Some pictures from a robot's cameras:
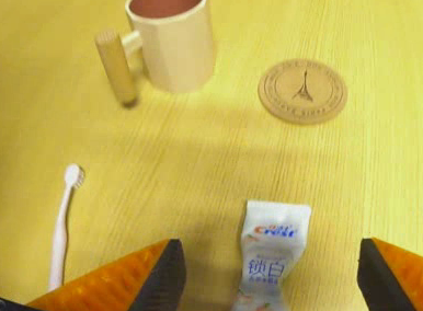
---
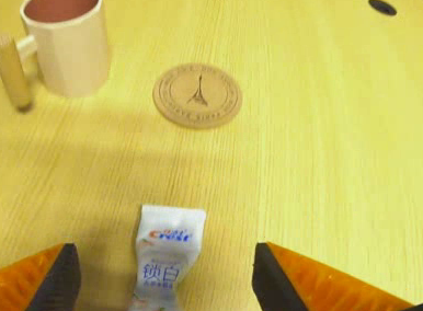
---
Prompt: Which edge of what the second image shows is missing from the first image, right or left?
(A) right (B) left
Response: A

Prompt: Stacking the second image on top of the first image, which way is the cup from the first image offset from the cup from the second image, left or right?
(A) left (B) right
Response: B

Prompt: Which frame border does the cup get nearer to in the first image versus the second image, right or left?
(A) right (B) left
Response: A

